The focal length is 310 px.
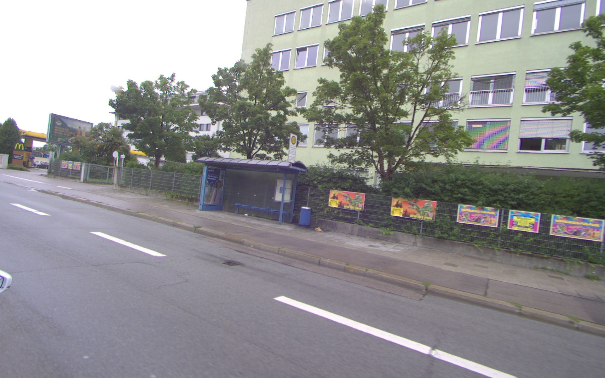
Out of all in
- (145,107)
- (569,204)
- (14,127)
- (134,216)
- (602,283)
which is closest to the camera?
(602,283)

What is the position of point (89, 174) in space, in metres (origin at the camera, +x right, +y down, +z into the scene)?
(-17.90, -1.82, 25.92)

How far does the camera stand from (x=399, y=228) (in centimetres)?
1206

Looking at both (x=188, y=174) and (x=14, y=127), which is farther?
(x=14, y=127)

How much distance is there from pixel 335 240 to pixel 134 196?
1531 centimetres

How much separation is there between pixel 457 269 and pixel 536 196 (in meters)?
4.09

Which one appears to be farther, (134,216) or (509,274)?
(134,216)

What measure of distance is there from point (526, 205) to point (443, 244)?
9.20 ft

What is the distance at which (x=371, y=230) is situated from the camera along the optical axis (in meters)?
12.3

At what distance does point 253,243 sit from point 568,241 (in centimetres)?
947

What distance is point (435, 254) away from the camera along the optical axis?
10148 mm

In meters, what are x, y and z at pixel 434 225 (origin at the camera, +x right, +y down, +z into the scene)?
(4.81, 0.98, 11.44)

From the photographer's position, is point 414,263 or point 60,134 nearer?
point 414,263

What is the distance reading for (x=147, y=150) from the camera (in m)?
21.9

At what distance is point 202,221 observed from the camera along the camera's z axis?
1263cm

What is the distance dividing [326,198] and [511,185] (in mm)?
6827

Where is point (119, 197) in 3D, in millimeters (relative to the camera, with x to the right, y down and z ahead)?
(-11201, -27, 18849)

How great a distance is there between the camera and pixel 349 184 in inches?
529

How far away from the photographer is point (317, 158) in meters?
25.3

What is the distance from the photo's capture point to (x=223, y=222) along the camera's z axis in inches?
504

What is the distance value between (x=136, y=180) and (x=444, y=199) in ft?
66.7

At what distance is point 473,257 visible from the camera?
10.5m

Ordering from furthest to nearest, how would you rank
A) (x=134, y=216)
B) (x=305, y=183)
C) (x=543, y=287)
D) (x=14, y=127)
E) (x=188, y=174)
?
(x=14, y=127), (x=188, y=174), (x=305, y=183), (x=134, y=216), (x=543, y=287)
